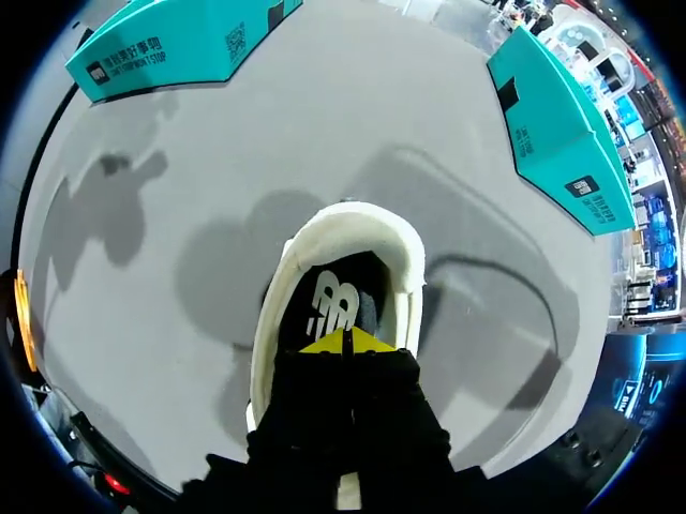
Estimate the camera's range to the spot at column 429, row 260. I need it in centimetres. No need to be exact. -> Roughly 20 centimetres.
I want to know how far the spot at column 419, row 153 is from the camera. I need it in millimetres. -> Close to 216 millimetres.
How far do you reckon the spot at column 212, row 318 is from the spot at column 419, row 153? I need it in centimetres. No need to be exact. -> It comes to 25 centimetres.
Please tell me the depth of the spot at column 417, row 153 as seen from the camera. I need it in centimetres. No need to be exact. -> About 22 centimetres.
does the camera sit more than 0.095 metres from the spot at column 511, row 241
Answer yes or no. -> yes
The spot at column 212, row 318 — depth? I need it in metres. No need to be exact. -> 0.16 metres from the camera.
